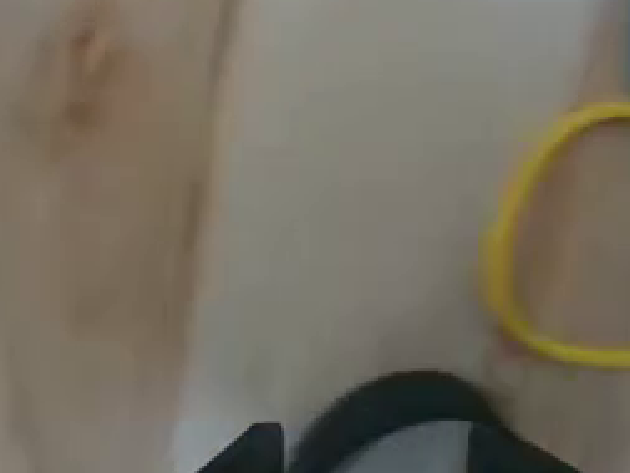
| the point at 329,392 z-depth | 119 millimetres |
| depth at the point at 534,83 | 112 millimetres |
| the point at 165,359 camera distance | 113 millimetres |
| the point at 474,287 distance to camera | 118 millimetres |
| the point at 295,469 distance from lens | 121 millimetres |
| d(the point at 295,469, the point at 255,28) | 64 millimetres |
